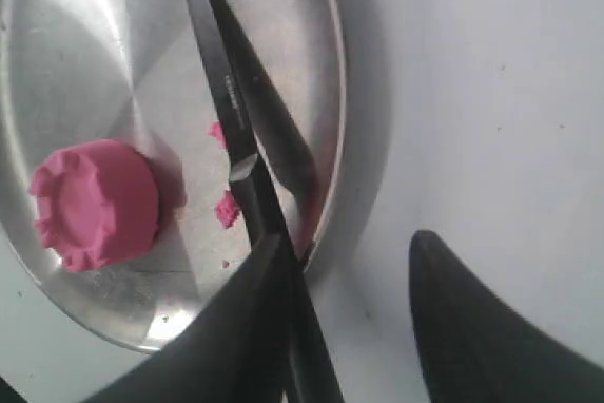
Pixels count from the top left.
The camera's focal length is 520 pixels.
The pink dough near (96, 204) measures 6.3 cm across.
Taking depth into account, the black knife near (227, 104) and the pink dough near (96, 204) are 8.3 cm apart.
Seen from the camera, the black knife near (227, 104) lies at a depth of 23.1 cm.
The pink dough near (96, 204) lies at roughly 25.2 cm from the camera.
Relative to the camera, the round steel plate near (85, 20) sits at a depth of 28.2 cm.
